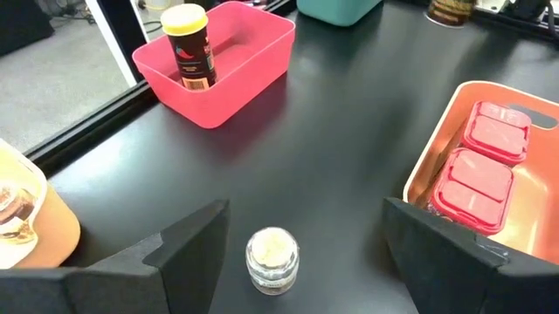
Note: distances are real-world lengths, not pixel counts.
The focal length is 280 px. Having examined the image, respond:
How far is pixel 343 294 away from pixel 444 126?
0.601 ft

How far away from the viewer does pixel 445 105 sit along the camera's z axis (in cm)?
38.2

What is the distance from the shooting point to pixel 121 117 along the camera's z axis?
35.9 centimetres

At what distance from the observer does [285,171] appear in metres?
0.316

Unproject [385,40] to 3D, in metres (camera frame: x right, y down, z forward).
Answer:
(0.176, -0.203, 0.478)

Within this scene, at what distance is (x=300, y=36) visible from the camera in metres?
0.486

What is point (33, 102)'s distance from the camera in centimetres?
165.3

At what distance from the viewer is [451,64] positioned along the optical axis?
0.438m

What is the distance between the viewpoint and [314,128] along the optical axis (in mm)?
355

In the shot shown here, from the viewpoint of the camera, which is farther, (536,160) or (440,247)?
(536,160)

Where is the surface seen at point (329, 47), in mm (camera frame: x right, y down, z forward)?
(79, -186, 466)

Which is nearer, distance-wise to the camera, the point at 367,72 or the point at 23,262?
the point at 23,262

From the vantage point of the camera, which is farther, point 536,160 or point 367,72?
point 367,72

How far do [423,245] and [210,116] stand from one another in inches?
11.48

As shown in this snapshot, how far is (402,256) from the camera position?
9.2 cm

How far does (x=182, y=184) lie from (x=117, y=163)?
85mm

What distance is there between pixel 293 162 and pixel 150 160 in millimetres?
164

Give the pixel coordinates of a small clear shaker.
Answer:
(272, 256)
